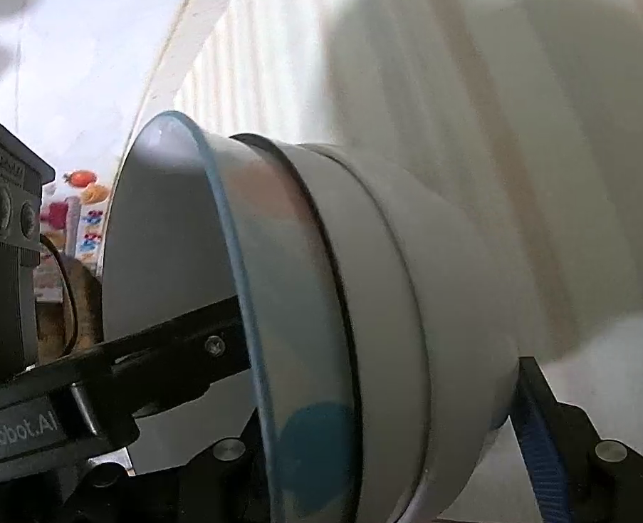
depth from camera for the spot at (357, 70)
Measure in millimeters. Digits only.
230
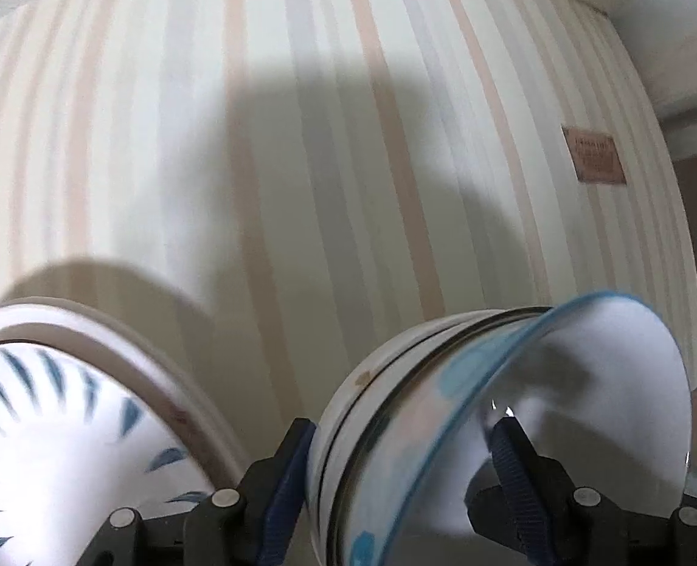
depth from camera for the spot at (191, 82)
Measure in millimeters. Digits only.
179
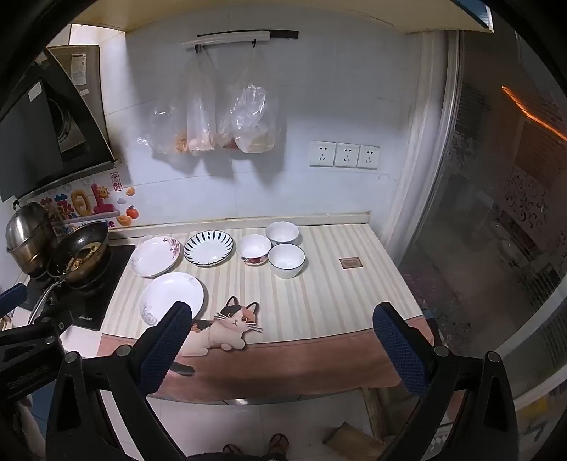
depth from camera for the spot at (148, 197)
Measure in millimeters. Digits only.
725
